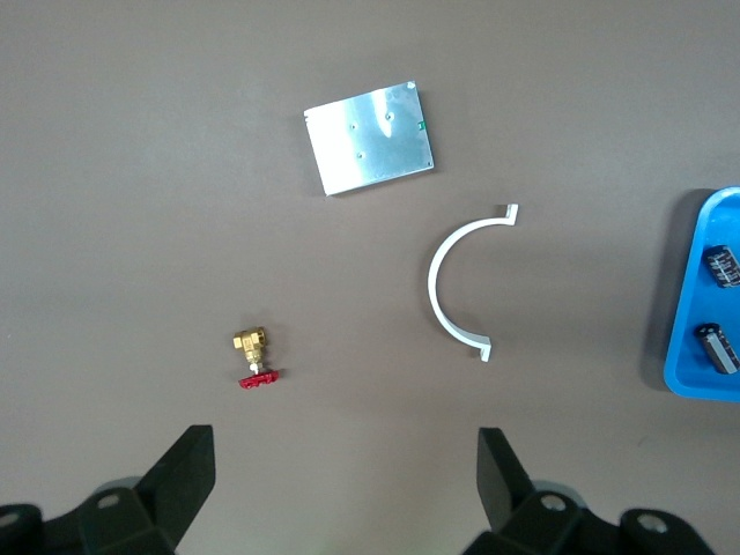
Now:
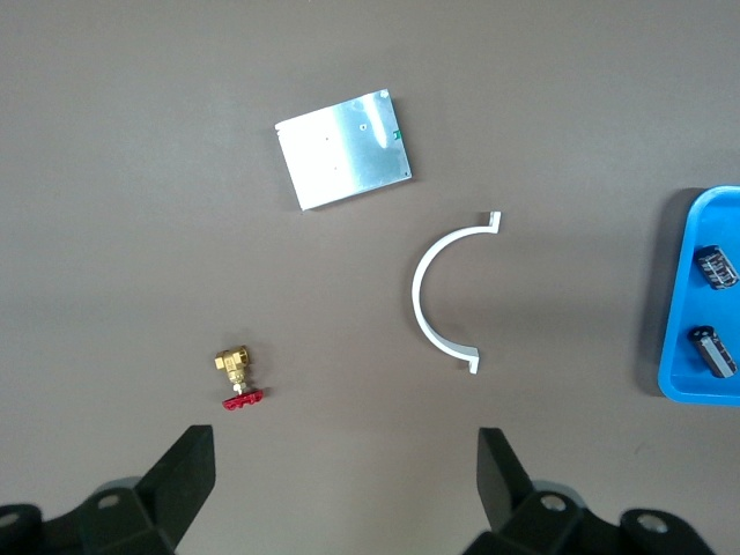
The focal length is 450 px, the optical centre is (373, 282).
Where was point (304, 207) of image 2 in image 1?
[328, 193]
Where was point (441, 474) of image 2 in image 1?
[448, 460]
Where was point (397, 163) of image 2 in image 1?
[420, 153]
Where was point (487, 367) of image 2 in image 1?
[498, 355]
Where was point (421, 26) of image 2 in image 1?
[448, 22]
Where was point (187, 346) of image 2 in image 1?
[206, 325]
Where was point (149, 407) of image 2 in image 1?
[166, 384]
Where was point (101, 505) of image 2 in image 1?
on the gripper
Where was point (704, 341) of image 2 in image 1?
[710, 338]
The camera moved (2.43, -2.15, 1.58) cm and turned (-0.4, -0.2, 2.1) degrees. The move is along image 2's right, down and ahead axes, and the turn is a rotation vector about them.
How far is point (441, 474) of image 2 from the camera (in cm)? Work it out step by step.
Match in image 1: (448, 460)
Lens distortion: small
Corrected for the turn = (448, 460) rotated by (0.4, 0.2, -2.1) degrees = (456, 454)
Disparity in y = 454 - 474 = -20 px
Pixels from centre = 454 - 282 = 172 px
Depth = (focal length · move down - pixels from centre · move ahead) / disparity = (450 · (-2.15) - 172 · 1.58) / (-20) = (-967.5 - 271.76) / (-20) = -1239.26 / (-20) = 62.0 cm
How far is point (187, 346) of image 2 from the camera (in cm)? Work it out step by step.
Match in image 1: (206, 325)
Lens distortion: small
Corrected for the turn = (206, 325) rotated by (0.4, 0.2, -2.1) degrees = (210, 328)
Disparity in x = 210 - 187 = 23 px
Pixels from centre = 210 - 373 = -163 px
Depth = (focal length · move right - pixels from centre · move ahead) / disparity = (450 · 2.43 - (-163) · 1.58) / 23 = (1093.5 - (-257.54)) / 23 = 1351.04 / 23 = 58.7 cm
